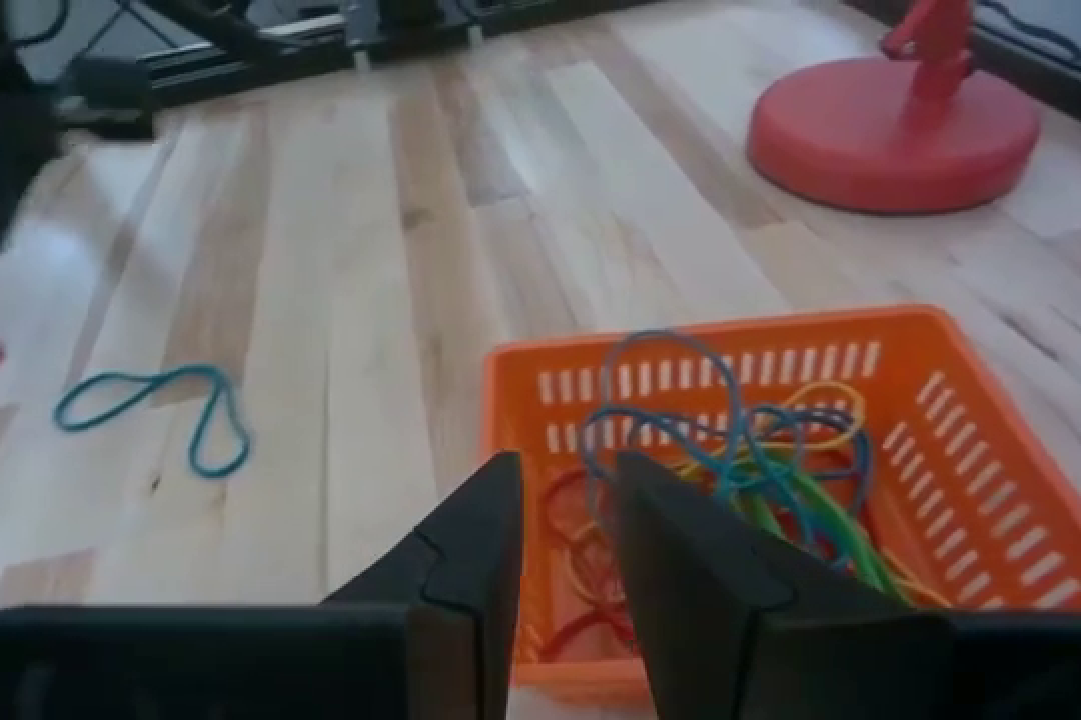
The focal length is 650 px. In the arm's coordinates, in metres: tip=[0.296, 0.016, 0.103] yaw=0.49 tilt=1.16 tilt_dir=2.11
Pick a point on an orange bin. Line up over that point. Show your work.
Orange bin: at (977, 513)
Where the gripper would land: (592, 717)
Offset right in the picture ~ 0.118 m
Offset up in the picture ~ 0.041 m
Picture right, in the arm's axes = (cos(yaw), sin(yaw)) = (cos(0.49), sin(0.49)) = (0.882, 0.471)
Picture up, in the arm's axes = (-sin(yaw), cos(yaw)) = (-0.471, 0.882)
Move = offset right * picture right + offset up * picture up = 0.118 * (0.882, 0.471) + 0.041 * (-0.471, 0.882) = (0.085, 0.092) m
Target = tip + move = (0.296, 0.016) + (0.085, 0.092) = (0.381, 0.108) m
Distance to move = sqrt(0.085**2 + 0.092**2) = 0.125 m
Already lined up (within 0.02 m)? 0.125 >= 0.02, so no
